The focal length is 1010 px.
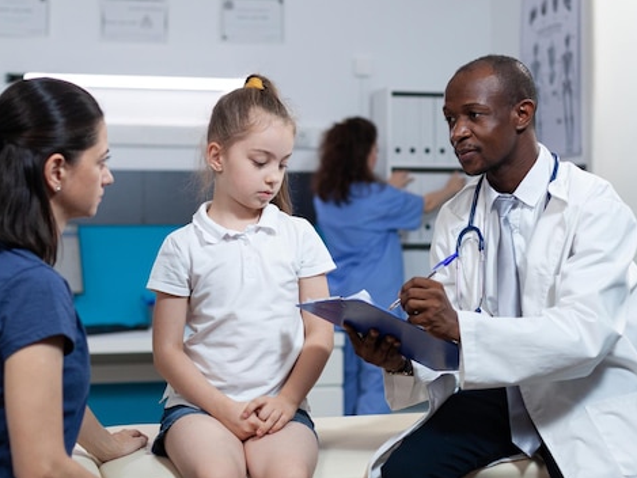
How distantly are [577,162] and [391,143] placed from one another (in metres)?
0.98

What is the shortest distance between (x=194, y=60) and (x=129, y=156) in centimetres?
57

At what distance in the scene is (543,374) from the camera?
5.60ft

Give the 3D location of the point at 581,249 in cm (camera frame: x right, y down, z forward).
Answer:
(46, 2, 179)

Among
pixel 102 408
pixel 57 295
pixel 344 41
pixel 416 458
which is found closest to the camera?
pixel 57 295

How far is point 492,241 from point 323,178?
2.74 meters

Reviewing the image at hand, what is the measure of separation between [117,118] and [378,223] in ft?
4.31

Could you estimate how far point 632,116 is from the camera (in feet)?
12.6

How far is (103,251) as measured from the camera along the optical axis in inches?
178

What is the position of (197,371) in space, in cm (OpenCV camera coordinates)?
(-22, 24, 180)

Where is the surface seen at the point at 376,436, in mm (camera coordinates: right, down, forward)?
(118, 398, 2042)

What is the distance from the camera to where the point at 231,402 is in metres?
1.77

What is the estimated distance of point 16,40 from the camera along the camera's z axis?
460cm

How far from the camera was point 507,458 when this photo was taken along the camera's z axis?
1.85 metres

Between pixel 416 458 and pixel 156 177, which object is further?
pixel 156 177

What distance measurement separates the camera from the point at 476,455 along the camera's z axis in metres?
1.80

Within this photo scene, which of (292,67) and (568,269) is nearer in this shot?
(568,269)

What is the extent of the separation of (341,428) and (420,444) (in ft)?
1.23

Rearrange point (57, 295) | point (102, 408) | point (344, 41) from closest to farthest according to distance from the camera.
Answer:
point (57, 295) → point (102, 408) → point (344, 41)

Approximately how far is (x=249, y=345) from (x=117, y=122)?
3.08 metres

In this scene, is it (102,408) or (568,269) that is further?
(102,408)

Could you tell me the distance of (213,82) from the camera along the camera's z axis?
4850 millimetres

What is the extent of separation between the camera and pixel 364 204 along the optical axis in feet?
15.2
